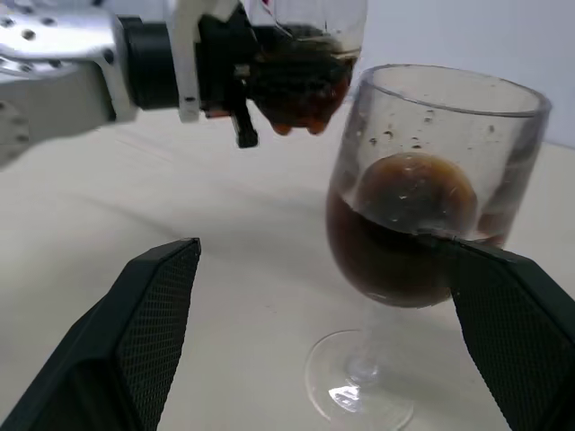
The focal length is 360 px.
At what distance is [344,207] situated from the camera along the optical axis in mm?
140

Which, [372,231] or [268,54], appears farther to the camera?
[268,54]

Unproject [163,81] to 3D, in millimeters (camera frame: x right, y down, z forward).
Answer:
(-67, -76, 199)

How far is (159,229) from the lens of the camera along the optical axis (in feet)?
1.06

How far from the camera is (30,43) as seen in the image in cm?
18.0

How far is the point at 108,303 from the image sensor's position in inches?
2.53

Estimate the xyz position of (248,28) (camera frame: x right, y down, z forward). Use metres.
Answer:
(-0.019, -0.102, 0.193)

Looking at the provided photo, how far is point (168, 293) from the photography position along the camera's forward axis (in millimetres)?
77

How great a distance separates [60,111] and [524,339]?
0.720 ft

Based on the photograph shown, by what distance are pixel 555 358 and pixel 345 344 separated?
18.5 centimetres

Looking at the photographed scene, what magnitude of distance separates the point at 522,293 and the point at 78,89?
212 millimetres

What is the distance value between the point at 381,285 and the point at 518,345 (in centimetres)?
6.6

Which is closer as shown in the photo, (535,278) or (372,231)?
(535,278)

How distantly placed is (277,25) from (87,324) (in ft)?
0.63

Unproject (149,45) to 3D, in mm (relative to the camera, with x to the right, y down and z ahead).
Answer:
(-73, -93, 193)

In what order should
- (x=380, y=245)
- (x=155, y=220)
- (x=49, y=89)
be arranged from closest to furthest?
(x=380, y=245)
(x=49, y=89)
(x=155, y=220)

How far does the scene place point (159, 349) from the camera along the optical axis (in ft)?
0.24

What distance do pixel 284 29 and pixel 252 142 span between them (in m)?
0.07

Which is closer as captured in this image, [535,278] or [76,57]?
[535,278]

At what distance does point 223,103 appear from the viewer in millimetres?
216

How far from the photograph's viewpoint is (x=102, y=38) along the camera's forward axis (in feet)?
0.61

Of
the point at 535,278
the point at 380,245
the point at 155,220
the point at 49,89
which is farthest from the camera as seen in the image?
the point at 155,220

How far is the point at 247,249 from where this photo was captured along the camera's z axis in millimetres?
306
